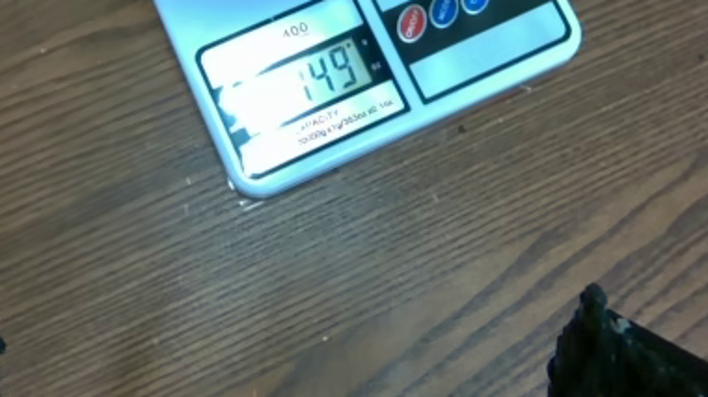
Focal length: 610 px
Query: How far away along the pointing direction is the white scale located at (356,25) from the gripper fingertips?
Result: Around 16.0 centimeters.
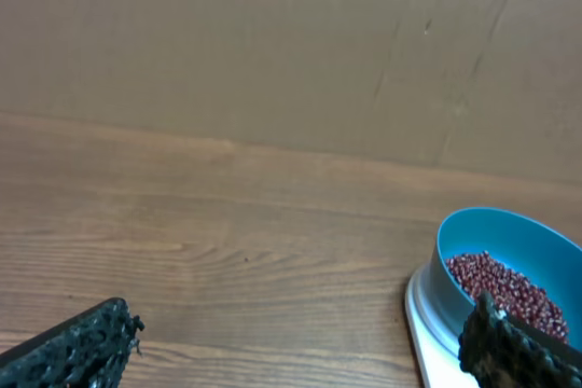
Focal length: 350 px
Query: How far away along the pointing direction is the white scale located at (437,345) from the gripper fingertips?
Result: Around 16.2 centimeters.
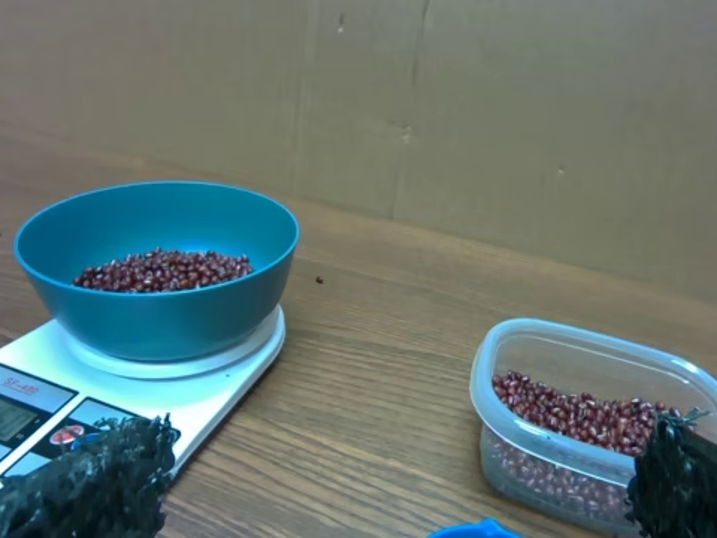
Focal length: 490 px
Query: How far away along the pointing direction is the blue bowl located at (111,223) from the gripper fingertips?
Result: Around 26.7 centimeters.
